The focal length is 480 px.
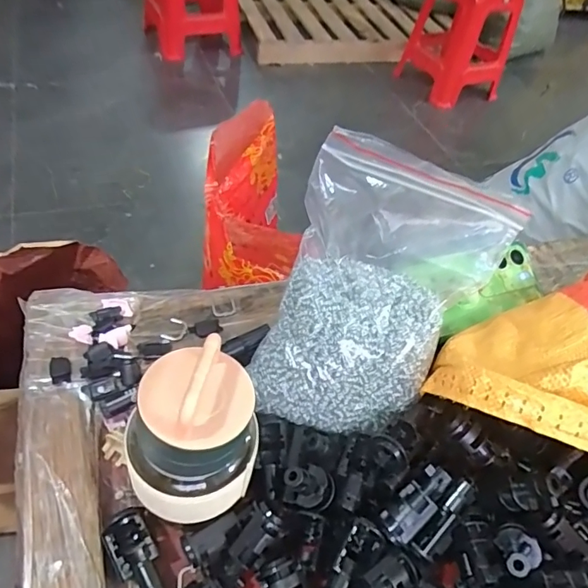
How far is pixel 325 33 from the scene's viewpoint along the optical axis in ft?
7.523

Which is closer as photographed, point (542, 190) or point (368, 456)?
point (368, 456)

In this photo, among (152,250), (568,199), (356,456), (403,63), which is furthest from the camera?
(403,63)

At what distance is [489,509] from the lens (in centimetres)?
31.8

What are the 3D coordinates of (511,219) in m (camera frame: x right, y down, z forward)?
(0.156, -0.053, 0.345)

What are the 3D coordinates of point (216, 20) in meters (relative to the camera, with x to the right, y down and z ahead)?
(-0.367, -1.297, 2.281)

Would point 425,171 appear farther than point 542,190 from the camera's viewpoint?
No

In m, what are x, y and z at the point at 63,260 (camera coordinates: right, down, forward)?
(-0.331, -0.048, 0.690)

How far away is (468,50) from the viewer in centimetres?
194.0

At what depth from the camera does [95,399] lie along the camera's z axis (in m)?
0.342

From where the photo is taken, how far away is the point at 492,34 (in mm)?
2404

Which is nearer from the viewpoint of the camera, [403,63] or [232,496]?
[232,496]

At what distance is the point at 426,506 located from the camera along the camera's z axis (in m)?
0.294

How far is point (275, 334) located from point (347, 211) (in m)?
0.099

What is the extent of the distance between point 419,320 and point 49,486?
10.27 inches

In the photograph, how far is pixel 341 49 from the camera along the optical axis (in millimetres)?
2214

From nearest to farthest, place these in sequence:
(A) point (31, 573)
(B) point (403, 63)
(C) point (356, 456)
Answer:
(A) point (31, 573) → (C) point (356, 456) → (B) point (403, 63)

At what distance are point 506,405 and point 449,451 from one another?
0.073m

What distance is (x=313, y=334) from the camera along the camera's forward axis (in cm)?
31.6

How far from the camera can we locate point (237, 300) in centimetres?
39.8

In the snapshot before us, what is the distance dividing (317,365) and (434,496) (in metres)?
0.108

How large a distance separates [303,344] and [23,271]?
536mm

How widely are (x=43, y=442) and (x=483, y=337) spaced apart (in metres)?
0.318
